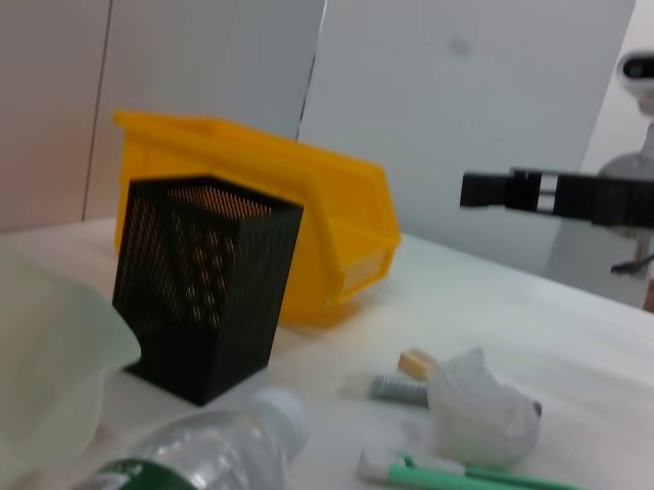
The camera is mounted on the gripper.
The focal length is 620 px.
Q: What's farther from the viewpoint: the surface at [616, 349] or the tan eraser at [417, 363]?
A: surface at [616, 349]
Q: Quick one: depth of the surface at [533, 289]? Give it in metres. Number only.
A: 0.721
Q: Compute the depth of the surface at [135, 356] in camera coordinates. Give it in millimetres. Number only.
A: 265
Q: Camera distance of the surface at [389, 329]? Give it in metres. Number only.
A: 0.509
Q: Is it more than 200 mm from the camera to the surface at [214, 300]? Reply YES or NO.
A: YES
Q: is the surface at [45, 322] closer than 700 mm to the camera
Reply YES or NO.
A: YES
